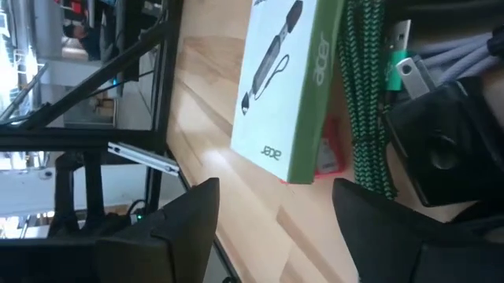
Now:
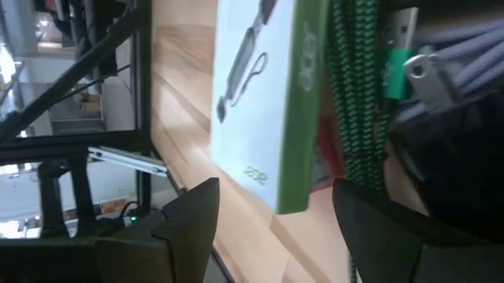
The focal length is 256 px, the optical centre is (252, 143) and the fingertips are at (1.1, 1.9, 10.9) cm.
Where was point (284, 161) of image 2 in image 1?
[298, 139]
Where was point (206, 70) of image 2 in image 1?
[229, 75]
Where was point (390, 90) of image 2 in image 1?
[391, 84]
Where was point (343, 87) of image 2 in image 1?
[353, 81]
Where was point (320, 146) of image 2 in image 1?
[328, 138]
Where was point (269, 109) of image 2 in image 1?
[287, 100]
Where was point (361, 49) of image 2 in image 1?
[368, 51]
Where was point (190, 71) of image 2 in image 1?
[213, 77]
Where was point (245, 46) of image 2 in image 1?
[272, 50]
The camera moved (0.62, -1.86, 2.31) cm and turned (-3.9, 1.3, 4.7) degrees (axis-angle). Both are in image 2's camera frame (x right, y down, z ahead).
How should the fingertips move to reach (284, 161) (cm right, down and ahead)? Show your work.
In image 1: (298, 139)
Lens distortion: small
Without the rotation = (298, 139) rotated by (3.9, -1.3, -4.7) degrees = (291, 118)
Shift in y = 118 − 161 = -43 px
Pixels from centre = 118 − 143 = -25 px
Depth = (focal length × move down − pixels from centre × move ahead) ÷ shift = (256 × (-1.86) − (-25) × 2.31) ÷ (-43) = (-476.16 − (-57.75)) ÷ (-43) = -418.41 ÷ (-43) = 9.7 cm
Right of the camera = (x − centre x) × depth ÷ focal length = (284 − 252) × 9.7 ÷ 256 = 1.2 cm
Down from the camera = (y − centre y) × depth ÷ focal length = (161 − 143) × 9.7 ÷ 256 = 0.7 cm
Offset = (right, down, depth) − fingertips = (1.2, 0.7, 9.7) − (1.1, 1.9, 10.9) = (0.1, -1.2, -1.2) cm
Between the fingers? maybe
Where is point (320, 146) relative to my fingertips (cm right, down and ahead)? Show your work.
In image 1: (328, 138)
Lens distortion: small
Without the rotation = (328, 138) rotated by (3.9, -1.3, -4.7) degrees = (321, 115)
Shift in y = 115 − 146 = -31 px
Pixels from centre = 115 − 143 = -28 px
Depth = (focal length × move down − pixels from centre × move ahead) ÷ shift = (256 × (-1.86) − (-28) × 2.31) ÷ (-31) = (-476.16 − (-64.68)) ÷ (-31) = -411.48 ÷ (-31) = 13.3 cm
Right of the camera = (x − centre x) × depth ÷ focal length = (320 − 252) × 13.3 ÷ 256 = 3.5 cm
Down from the camera = (y − centre y) × depth ÷ focal length = (146 − 143) × 13.3 ÷ 256 = 0.2 cm
Offset = (right, down, depth) − fingertips = (3.5, 0.2, 13.3) − (1.1, 1.9, 10.9) = (2.4, -1.7, 2.4) cm
Between the fingers? no
